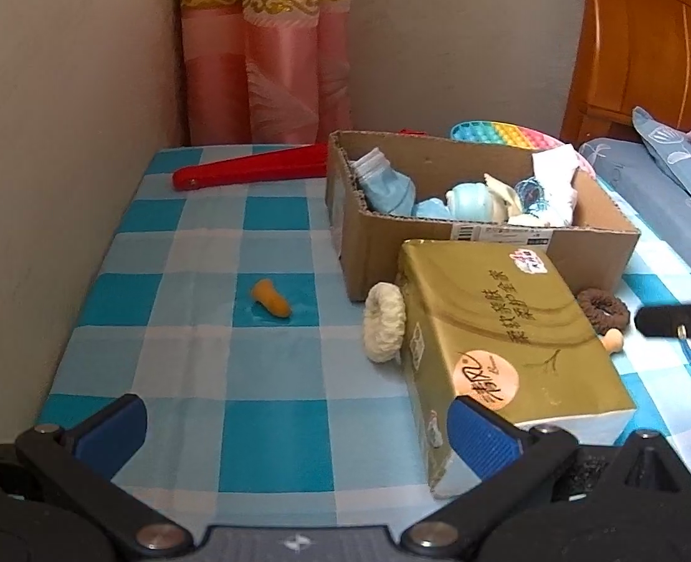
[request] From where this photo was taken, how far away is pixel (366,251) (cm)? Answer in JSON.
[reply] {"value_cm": 28.3}
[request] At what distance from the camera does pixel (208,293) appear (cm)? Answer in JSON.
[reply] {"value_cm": 31.0}
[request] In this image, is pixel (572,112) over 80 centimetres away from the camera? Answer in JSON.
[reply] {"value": true}
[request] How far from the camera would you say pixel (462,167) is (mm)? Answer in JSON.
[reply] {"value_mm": 399}
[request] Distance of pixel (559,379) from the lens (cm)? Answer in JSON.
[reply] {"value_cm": 19.2}
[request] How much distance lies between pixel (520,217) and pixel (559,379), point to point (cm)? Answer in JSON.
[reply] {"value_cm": 18.4}
